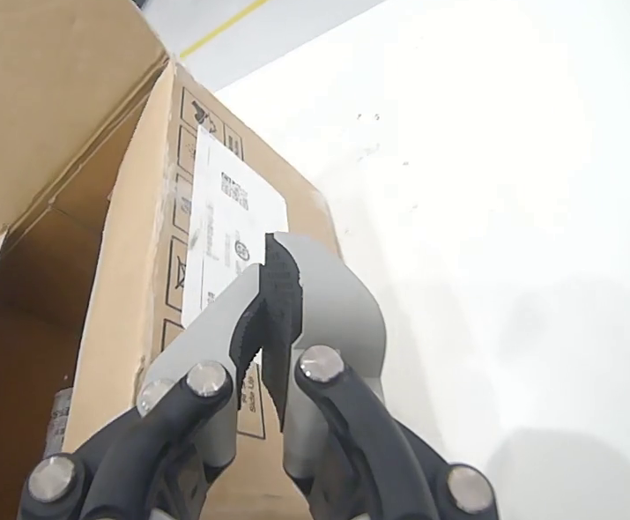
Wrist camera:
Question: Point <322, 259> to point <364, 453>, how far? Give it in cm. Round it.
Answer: Around 5 centimetres.

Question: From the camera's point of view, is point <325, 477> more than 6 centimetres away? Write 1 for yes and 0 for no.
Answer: 1

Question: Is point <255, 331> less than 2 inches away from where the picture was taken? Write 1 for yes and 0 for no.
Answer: 0

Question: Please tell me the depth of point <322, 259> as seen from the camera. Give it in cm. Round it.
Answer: Maybe 11 centimetres.

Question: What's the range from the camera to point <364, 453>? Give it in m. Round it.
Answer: About 0.07 metres.

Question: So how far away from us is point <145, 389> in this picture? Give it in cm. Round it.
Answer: That's 8 centimetres.

